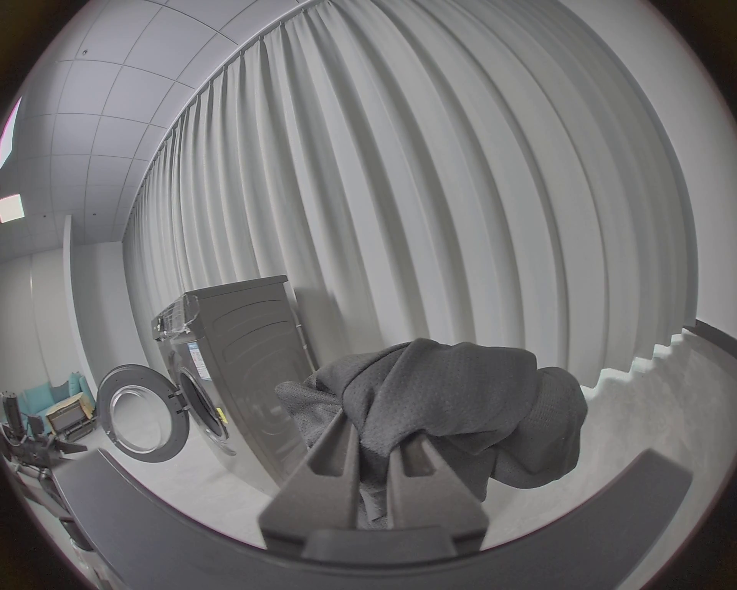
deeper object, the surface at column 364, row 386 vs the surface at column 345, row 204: the surface at column 345, row 204
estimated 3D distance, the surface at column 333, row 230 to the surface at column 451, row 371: 0.82 m
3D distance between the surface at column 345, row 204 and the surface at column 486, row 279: 0.66 m
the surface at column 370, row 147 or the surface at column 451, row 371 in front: the surface at column 451, row 371
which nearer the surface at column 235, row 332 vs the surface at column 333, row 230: the surface at column 235, row 332
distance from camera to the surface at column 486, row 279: 0.67 m
